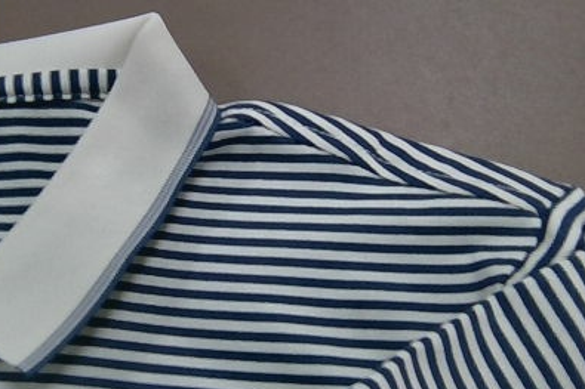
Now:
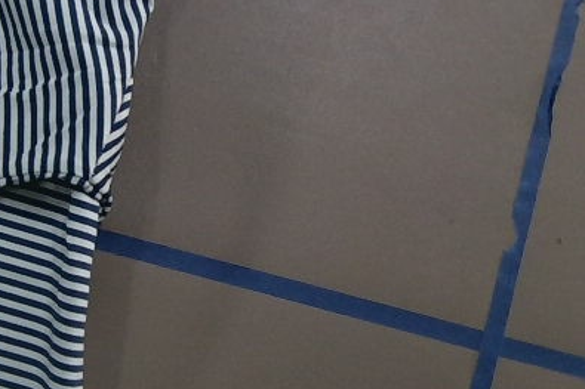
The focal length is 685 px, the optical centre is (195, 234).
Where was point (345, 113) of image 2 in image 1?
out of view
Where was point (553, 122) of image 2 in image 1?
out of view
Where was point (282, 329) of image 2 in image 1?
out of view
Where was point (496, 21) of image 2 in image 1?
out of view
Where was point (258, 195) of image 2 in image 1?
out of view
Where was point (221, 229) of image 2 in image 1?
out of view
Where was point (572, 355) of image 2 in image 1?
out of view
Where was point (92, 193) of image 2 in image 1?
out of view
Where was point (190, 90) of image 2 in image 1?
out of view
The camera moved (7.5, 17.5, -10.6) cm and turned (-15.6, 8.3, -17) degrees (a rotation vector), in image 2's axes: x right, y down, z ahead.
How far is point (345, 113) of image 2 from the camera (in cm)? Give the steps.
In image 1: out of view, so can't triangulate
Depth ≈ 33.0 cm
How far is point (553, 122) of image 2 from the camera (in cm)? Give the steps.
In image 1: out of view, so can't triangulate
Depth ≈ 34.0 cm
